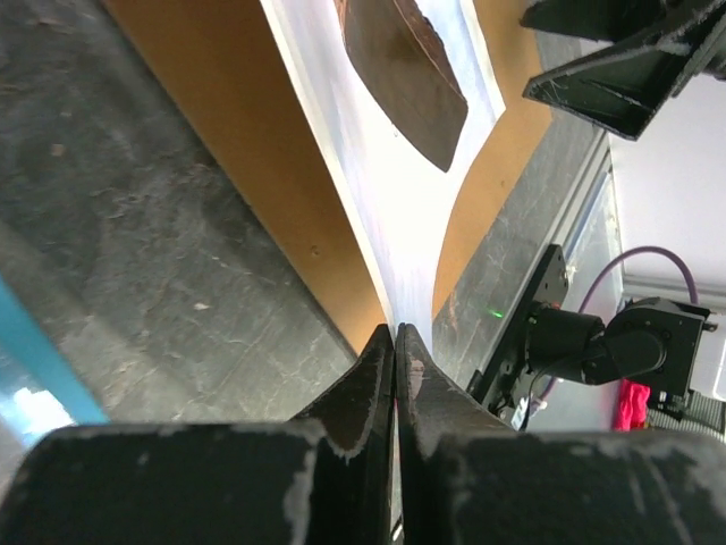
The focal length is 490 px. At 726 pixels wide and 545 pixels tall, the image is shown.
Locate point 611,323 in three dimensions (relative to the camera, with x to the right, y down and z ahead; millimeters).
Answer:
(199, 40, 376)

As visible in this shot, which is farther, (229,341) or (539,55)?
(539,55)

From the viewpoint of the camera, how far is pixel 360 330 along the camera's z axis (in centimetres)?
27.7

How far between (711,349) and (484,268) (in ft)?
0.572

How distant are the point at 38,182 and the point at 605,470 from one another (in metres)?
0.177

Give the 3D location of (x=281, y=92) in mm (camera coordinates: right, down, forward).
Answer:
(-35, -78, 216)

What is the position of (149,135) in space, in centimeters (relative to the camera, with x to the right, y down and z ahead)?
(-7.6, -4.9, 18.1)

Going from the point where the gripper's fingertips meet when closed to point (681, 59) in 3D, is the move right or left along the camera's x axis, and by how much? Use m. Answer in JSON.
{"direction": "right", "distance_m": 0.176}

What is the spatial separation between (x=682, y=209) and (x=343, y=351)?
21.94 inches

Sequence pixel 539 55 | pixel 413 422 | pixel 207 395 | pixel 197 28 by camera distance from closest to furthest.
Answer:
1. pixel 413 422
2. pixel 197 28
3. pixel 207 395
4. pixel 539 55

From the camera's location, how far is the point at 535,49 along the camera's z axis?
1.311ft

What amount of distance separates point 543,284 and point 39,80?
0.416 metres

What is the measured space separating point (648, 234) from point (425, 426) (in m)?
0.716

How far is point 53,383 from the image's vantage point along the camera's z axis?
163mm

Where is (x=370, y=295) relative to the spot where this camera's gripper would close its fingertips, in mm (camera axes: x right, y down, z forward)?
(-5, -6, 130)

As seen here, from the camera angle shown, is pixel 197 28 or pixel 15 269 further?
pixel 197 28

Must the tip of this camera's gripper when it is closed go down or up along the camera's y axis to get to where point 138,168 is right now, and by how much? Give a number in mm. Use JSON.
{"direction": "up", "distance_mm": 56}

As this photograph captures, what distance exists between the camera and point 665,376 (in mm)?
353

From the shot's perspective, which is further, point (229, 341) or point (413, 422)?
point (229, 341)

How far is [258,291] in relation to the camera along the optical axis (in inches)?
8.85

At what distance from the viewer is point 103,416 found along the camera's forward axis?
0.178 m

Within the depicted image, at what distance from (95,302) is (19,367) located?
3.0 cm

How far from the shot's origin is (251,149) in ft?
0.687

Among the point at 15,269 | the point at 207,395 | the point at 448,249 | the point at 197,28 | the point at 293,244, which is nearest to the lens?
the point at 15,269

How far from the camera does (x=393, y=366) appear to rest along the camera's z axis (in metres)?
0.109

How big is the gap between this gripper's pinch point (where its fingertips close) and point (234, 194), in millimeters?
102

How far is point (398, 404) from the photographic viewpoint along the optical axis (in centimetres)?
9.3
